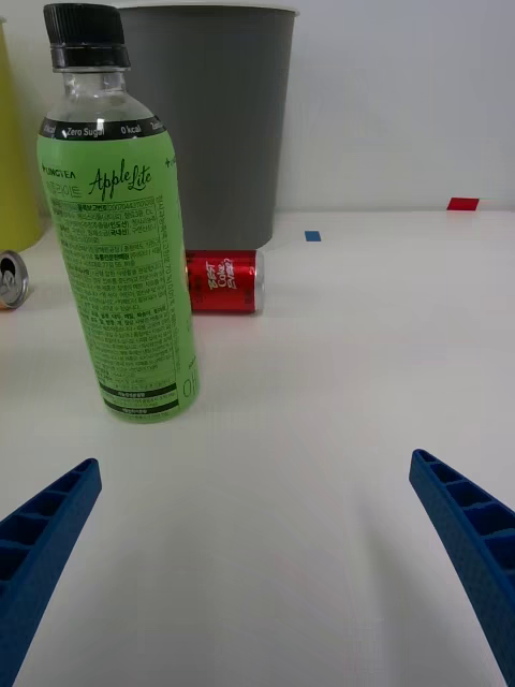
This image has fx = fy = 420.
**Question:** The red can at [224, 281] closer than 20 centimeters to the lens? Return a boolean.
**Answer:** false

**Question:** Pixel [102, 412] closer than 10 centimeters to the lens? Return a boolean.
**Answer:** false

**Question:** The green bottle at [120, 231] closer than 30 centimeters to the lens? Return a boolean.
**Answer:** true

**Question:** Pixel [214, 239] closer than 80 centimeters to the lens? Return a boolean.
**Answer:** true

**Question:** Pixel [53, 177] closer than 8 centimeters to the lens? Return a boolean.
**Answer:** false

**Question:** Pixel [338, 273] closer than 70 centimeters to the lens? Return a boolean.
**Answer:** true

